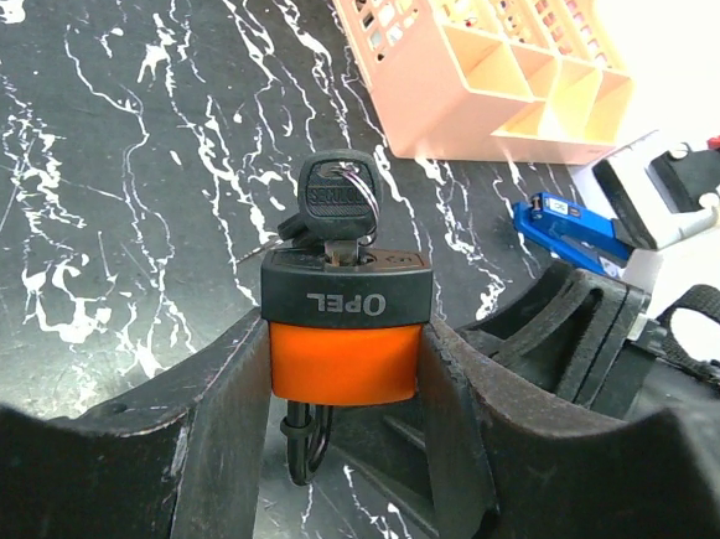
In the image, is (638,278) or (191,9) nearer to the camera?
(638,278)

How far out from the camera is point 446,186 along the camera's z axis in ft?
1.412

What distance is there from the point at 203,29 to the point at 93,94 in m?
0.107

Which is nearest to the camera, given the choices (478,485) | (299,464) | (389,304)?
(478,485)

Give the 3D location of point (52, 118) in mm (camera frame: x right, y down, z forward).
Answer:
(-169, -83, 260)

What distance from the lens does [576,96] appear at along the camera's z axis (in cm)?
51.4

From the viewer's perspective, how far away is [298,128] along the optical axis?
35.9 cm

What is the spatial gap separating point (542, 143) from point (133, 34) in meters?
0.376

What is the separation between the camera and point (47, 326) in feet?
0.729

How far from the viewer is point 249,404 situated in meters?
0.110

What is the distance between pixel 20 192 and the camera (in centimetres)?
23.7

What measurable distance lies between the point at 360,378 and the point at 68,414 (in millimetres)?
159

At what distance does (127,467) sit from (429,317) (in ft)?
0.303

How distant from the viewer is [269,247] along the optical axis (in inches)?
12.01

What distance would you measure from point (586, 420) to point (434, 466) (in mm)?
54

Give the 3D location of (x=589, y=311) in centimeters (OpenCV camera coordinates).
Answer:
(7.0, 1.3, 14.9)

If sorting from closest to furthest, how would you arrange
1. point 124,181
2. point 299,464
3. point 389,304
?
point 389,304
point 299,464
point 124,181

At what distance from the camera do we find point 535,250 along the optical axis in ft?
1.537

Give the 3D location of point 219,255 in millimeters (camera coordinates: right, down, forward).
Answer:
(-83, -8, 285)

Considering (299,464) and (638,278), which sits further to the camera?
(638,278)

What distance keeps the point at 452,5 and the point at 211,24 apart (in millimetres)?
224

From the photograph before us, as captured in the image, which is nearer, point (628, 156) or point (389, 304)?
point (389, 304)

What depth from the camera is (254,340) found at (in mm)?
116
